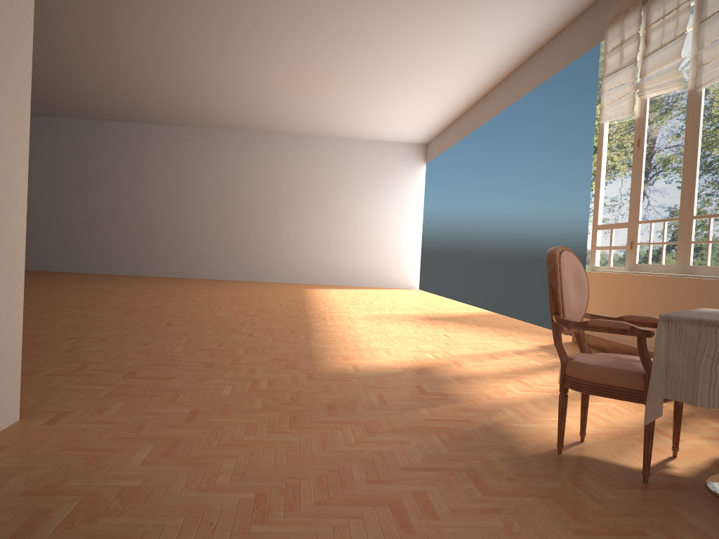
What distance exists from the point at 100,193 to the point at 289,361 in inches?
529

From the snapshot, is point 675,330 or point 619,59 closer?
point 675,330

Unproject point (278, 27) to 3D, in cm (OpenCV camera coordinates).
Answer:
(-115, -353, 882)

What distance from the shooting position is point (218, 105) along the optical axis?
13820mm

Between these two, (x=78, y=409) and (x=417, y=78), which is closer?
(x=78, y=409)

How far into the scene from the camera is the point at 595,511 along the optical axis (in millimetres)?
2136

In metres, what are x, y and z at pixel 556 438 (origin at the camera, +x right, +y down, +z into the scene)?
(0.95, 0.78, 3.01)

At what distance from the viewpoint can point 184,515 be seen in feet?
6.32

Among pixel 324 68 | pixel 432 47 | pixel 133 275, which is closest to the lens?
pixel 432 47

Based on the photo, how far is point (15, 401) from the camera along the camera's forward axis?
9.17 ft

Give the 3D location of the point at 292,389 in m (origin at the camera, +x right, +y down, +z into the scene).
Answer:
(-0.41, 0.68, 3.77)

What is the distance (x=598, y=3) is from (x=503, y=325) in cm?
410

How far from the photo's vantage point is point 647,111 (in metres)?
5.97

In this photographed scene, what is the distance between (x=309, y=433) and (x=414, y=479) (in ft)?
2.26

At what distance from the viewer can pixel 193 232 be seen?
16.6 metres

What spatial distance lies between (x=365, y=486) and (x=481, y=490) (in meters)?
0.42

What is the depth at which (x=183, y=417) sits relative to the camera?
302 cm

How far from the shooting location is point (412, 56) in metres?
9.76

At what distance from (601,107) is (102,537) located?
670 centimetres

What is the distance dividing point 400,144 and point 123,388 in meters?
14.3

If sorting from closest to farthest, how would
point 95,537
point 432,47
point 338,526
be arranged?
point 95,537, point 338,526, point 432,47

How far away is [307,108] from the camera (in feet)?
44.7

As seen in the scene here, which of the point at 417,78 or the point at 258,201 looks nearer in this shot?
the point at 417,78
